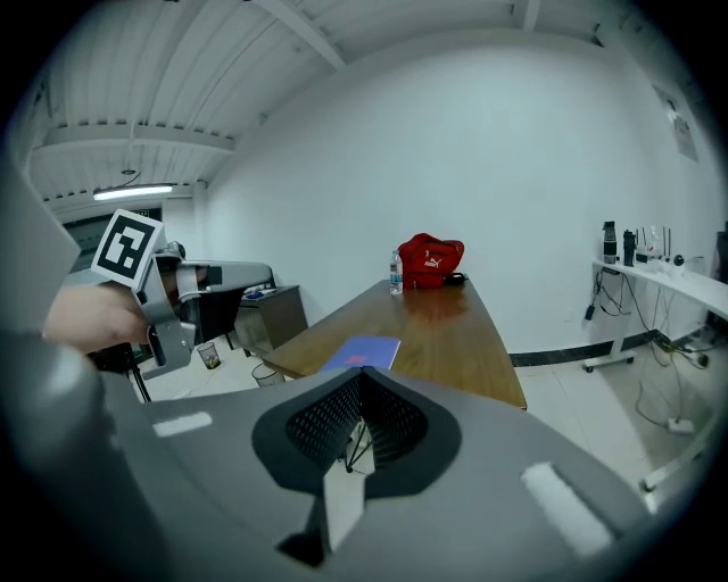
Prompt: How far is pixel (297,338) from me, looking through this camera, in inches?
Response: 21.1 inches, roughly.

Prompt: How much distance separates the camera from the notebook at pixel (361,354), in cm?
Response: The notebook at pixel (361,354) sits about 39.6 centimeters away.

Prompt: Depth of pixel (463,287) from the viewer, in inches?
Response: Roughly 30.8 inches.

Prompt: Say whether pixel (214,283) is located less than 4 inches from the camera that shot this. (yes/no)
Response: no

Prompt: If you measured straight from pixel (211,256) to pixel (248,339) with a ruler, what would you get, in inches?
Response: approx 87.2 inches

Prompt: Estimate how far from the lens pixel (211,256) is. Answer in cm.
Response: 256.8 centimeters from the camera.

